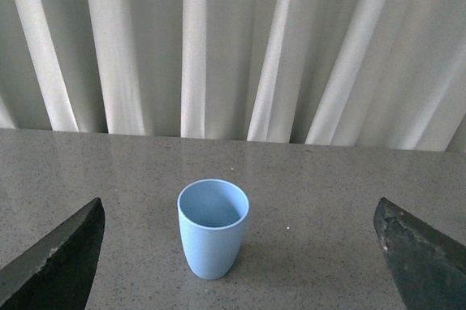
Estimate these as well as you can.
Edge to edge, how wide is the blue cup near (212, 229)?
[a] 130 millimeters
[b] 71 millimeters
b

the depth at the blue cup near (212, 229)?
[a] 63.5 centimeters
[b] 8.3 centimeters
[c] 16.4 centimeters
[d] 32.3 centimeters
d

